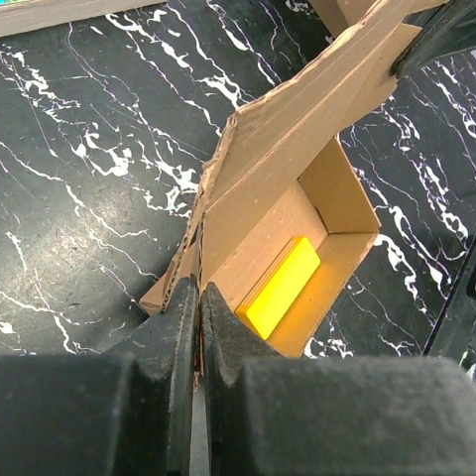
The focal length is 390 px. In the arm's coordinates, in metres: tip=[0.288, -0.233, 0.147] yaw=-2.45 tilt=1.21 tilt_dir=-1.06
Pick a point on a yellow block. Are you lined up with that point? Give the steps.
Yellow block: at (262, 309)
Spot straight below the gripper: (118, 319)
Gap right in the image ~ 0.101 m
Gap up in the image ~ 0.010 m
Image right, in the arm's axes = (cos(yaw), sin(yaw)) = (cos(-2.45), sin(-2.45)) = (-0.770, -0.638)
Image up, in the arm's axes = (-sin(yaw), cos(yaw)) = (0.638, -0.770)
Move = gap right * image right + gap up * image up = 0.101 * (-0.770, -0.638) + 0.010 * (0.638, -0.770) = (-0.071, -0.072) m
Goal = tip + move = (0.288, -0.233) + (-0.071, -0.072) = (0.217, -0.305) m
Distance to move = sqrt((-0.071)**2 + (-0.072)**2) = 0.101 m
Lined up (within 0.02 m)? 0.101 >= 0.02, so no
